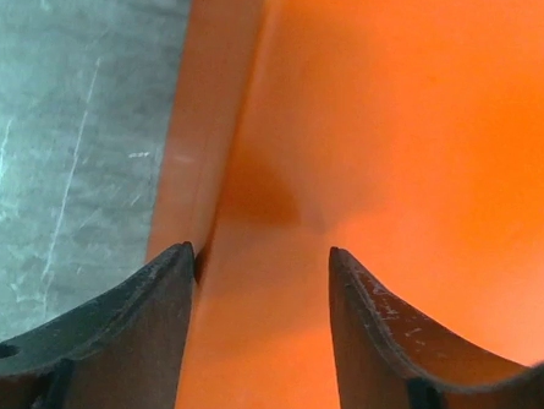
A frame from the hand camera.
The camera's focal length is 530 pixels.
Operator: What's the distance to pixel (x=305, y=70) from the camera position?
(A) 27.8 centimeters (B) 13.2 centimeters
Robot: (B) 13.2 centimeters
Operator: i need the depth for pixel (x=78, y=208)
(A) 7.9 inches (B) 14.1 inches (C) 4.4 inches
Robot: (A) 7.9 inches
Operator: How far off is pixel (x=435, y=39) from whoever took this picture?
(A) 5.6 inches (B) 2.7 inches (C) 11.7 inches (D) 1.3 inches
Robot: (A) 5.6 inches
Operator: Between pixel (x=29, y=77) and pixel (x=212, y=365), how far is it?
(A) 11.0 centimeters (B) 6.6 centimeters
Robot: (A) 11.0 centimeters
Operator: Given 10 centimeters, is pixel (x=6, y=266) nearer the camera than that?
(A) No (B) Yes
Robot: (A) No
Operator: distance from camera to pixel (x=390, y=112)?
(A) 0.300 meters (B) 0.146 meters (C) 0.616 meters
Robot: (B) 0.146 meters
